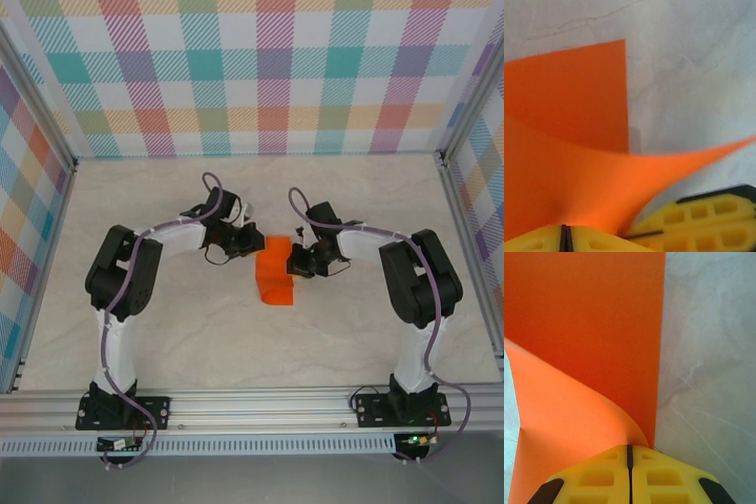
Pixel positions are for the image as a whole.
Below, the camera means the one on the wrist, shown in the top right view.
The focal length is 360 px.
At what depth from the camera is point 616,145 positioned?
0.159 metres

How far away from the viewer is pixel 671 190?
8.29 inches

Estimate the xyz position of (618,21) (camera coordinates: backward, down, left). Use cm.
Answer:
(-14.6, -4.3, 0.5)

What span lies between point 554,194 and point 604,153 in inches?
1.23

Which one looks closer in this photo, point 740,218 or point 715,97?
point 740,218

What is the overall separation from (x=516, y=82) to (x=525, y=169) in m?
0.028

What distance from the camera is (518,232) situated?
4.47 inches

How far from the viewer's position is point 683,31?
0.625 feet

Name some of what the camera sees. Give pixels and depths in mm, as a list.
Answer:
- sheet (550,163): 120 mm

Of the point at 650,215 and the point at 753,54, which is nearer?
the point at 650,215

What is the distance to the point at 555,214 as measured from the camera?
4.90 inches

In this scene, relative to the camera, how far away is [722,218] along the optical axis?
16.6 centimetres

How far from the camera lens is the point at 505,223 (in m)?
0.109

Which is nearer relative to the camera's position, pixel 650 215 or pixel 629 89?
pixel 629 89

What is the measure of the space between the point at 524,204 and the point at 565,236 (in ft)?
0.124

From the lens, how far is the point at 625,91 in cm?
15.7

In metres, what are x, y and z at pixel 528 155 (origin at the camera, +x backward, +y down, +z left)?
(-0.112, 0.010, 0.033)
